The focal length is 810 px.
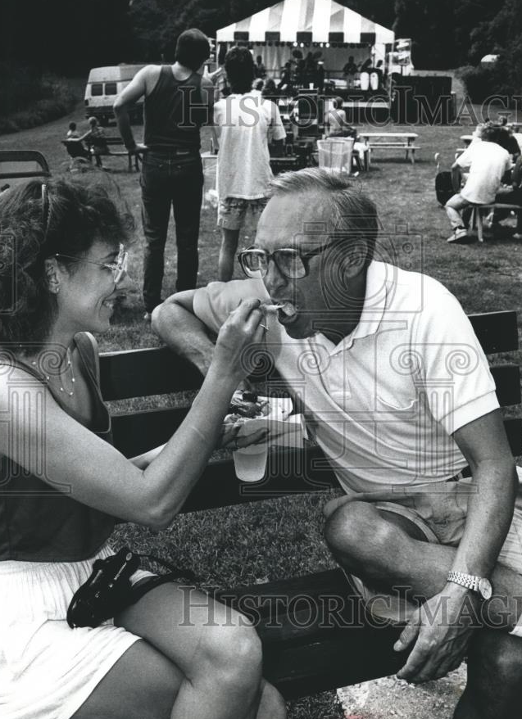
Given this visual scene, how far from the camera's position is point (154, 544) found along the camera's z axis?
307cm

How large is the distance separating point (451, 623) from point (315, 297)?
0.81m

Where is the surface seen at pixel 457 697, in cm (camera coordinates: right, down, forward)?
(59, 102, 244)

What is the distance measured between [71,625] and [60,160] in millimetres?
7426

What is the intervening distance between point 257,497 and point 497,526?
81 cm

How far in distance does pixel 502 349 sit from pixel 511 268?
524 centimetres

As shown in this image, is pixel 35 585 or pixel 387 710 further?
pixel 387 710

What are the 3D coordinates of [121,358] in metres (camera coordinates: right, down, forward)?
(-0.39, 0.00, 2.23)

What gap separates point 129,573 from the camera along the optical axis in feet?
5.70

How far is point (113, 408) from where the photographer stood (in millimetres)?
4126

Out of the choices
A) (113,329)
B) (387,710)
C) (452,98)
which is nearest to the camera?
(387,710)

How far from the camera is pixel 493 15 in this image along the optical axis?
2806 millimetres

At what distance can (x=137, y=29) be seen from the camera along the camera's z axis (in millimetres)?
4146

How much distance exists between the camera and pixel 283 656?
193cm

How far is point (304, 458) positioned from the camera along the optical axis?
2434 mm

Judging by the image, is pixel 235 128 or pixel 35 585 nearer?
pixel 35 585

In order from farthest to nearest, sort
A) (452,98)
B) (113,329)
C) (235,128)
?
1. (452,98)
2. (235,128)
3. (113,329)

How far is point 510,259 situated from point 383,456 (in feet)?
20.9

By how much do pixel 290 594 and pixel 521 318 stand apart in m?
4.36

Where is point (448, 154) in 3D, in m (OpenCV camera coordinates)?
(3.10, -3.39, 13.42)

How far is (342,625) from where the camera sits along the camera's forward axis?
1984 mm

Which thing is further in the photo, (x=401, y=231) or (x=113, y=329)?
(x=401, y=231)

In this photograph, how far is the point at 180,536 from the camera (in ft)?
10.2
